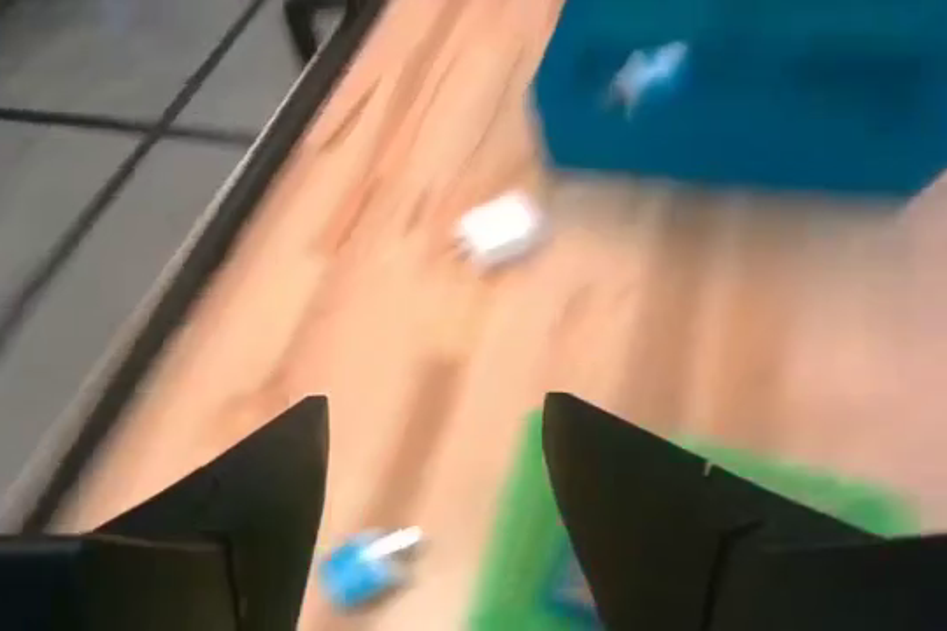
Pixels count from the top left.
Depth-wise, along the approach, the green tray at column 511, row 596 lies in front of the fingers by 0.13 m.
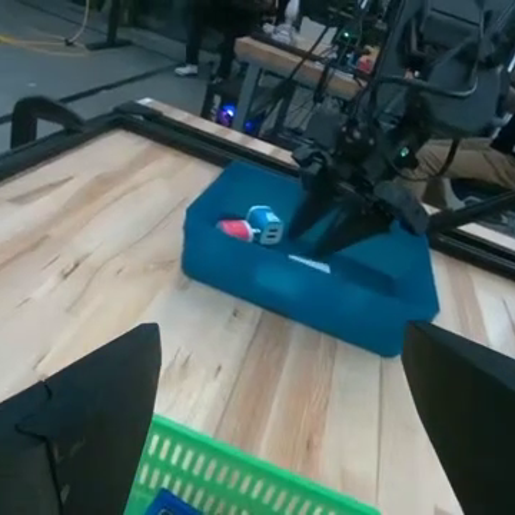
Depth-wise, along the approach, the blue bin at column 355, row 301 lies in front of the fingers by 0.30 m.
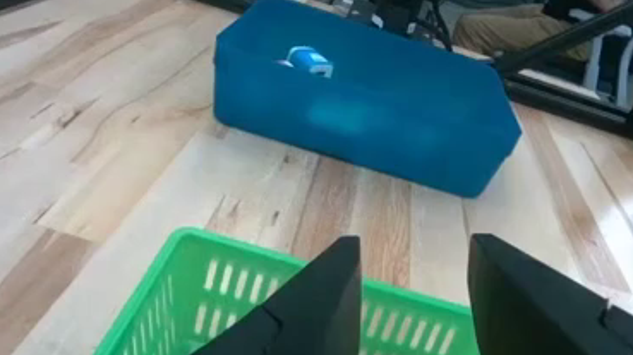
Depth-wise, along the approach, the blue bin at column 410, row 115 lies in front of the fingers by 0.34 m.
